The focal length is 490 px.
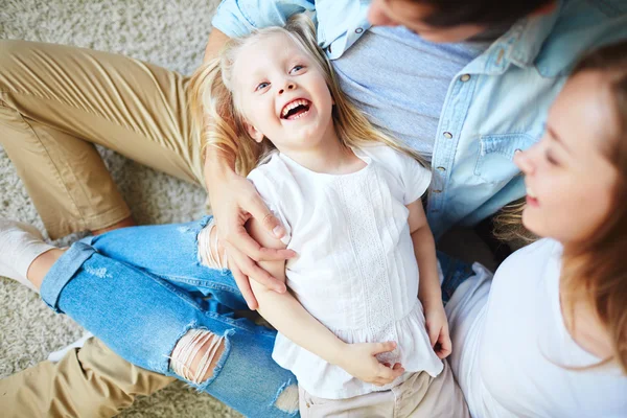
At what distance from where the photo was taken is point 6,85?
985mm

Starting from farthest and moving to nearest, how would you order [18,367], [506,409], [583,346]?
1. [18,367]
2. [506,409]
3. [583,346]

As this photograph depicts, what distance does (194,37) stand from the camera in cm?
129

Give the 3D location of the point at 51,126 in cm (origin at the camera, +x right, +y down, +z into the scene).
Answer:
(-56, -17, 105)

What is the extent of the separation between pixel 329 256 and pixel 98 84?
25.3 inches

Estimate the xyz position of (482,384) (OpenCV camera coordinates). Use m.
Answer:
(0.26, 0.27, 0.77)

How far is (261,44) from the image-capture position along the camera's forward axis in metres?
0.81

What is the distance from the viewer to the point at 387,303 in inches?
31.1

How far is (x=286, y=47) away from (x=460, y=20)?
1.17 feet

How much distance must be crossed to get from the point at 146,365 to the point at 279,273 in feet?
1.12

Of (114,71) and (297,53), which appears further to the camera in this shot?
(114,71)

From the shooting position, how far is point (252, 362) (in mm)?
886

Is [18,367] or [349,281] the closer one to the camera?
[349,281]

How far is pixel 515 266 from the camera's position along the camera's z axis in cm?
73

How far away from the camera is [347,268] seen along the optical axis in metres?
0.76

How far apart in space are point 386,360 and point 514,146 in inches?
15.5

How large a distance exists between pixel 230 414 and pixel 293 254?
21.0 inches

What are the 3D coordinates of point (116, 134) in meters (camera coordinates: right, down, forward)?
(-0.43, -0.16, 1.08)

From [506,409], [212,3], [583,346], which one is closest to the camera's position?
[583,346]

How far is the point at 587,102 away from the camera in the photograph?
0.50 m

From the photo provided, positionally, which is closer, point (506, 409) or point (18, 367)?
point (506, 409)

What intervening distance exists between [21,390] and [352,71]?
875 millimetres

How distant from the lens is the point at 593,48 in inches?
23.2
